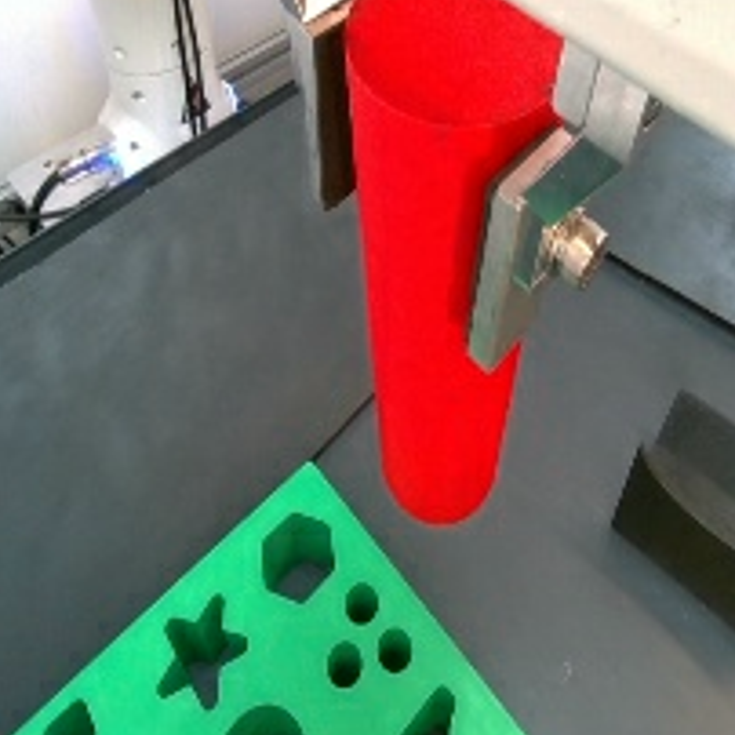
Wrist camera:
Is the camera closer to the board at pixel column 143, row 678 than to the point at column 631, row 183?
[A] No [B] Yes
B
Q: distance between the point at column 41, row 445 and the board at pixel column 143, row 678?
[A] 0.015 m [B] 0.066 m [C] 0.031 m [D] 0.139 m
D
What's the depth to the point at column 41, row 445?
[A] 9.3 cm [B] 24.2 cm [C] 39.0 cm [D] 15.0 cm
C
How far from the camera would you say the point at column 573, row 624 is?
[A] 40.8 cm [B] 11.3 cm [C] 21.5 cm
A
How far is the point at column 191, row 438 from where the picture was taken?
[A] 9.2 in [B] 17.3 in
B
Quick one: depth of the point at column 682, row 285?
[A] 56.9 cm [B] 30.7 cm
A
